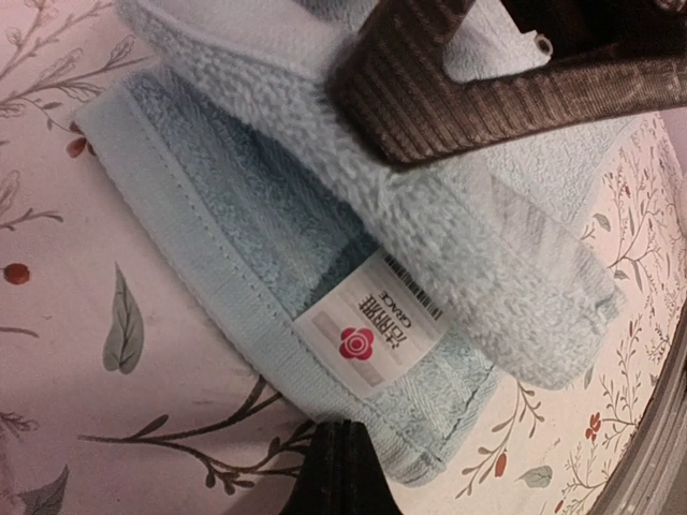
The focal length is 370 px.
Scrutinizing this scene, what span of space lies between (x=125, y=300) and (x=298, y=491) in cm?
6.1

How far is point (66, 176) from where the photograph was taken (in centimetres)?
7.7

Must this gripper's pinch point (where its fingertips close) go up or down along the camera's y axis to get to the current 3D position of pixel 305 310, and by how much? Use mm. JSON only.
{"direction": "up", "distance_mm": 36}

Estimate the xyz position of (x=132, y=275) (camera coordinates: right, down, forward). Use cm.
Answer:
(-5.2, 0.6, 8.2)

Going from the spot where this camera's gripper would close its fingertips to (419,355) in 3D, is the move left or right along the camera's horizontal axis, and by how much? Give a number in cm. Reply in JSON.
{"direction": "right", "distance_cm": 2.2}

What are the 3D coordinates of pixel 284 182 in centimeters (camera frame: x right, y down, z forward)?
(-1.5, -1.9, 10.0)

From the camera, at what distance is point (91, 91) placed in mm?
83

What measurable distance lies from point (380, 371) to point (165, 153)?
0.084 meters

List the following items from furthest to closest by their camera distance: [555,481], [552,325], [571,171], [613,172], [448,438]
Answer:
[613,172] > [571,171] > [555,481] > [448,438] > [552,325]

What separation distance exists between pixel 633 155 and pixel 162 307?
368 millimetres

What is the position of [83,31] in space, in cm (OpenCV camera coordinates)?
(-8.3, -7.1, 8.3)

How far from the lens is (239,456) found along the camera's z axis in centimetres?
8.5

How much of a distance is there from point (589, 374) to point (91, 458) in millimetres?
218

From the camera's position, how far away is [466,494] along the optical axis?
113 millimetres

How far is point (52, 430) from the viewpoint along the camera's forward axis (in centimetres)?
6.5

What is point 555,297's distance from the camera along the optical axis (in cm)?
6.4

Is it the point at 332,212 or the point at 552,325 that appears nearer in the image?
the point at 552,325

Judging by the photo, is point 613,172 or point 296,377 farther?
point 613,172

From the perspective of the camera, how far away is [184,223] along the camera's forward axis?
88 mm

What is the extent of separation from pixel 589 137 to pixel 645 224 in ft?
0.379

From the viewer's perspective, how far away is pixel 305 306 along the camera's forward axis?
0.319 ft

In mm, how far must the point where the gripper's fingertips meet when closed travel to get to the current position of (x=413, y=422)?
24

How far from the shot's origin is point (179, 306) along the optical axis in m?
0.086

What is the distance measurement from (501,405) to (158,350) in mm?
123

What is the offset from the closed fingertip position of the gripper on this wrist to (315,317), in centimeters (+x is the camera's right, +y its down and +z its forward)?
(-0.7, -3.5, 0.3)

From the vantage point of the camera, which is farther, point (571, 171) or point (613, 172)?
point (613, 172)

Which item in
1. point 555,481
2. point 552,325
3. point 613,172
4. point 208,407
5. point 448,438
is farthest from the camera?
point 613,172
